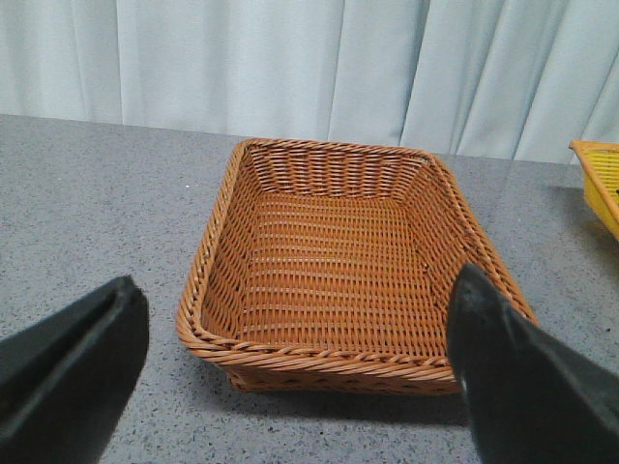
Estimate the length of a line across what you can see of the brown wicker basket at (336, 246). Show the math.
True size ≈ 24.0 cm
Edge pixels: (194, 263), (506, 270)
Size in the image = √((506 − 194)² + (270 − 263)²) = 312 px
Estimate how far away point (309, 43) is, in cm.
67.2
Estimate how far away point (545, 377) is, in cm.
7.4
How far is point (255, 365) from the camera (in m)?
0.274
